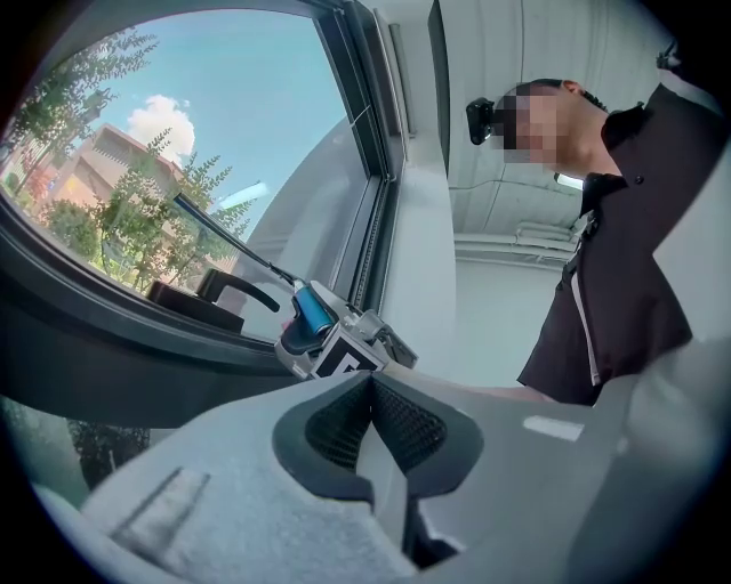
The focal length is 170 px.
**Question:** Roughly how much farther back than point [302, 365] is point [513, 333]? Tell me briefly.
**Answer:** Approximately 156.3 cm.

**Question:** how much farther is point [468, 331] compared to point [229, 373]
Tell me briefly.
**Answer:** 174.7 cm, approximately.

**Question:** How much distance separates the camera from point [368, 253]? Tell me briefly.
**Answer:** Roughly 51.5 cm from the viewpoint.

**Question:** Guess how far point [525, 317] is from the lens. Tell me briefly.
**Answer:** 173.2 cm, roughly.

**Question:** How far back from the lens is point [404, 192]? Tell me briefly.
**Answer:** Depth: 69.6 cm.

